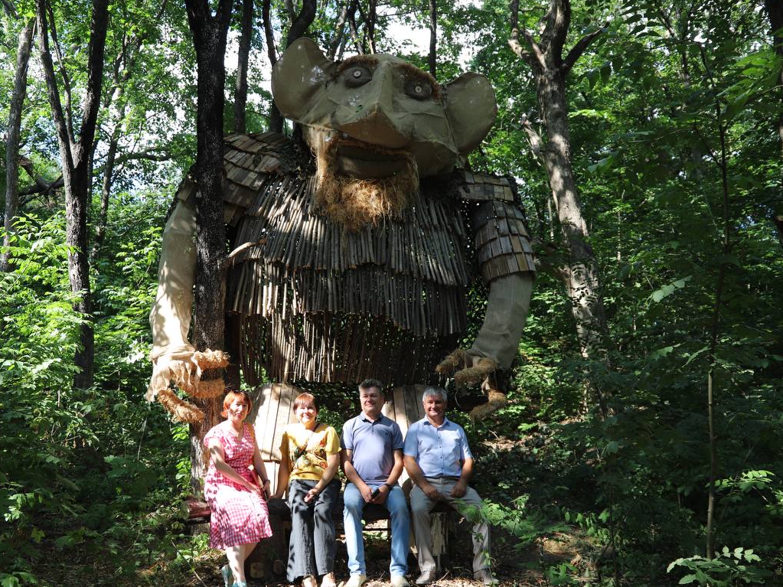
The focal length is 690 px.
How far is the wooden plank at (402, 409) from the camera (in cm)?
400.4
